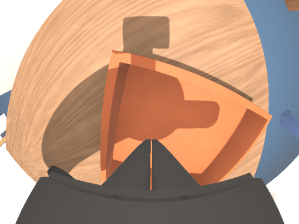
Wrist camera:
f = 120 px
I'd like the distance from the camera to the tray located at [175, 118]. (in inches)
I'd say 4.8 in.
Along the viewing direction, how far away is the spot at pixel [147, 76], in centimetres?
The depth is 10.3 cm.
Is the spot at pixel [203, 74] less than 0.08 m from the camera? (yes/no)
no
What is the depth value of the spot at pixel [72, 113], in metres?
That's 0.126 m.
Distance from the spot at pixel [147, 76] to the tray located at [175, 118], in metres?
Straight line: 0.051 m.
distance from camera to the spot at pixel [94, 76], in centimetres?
10.6 cm, roughly.
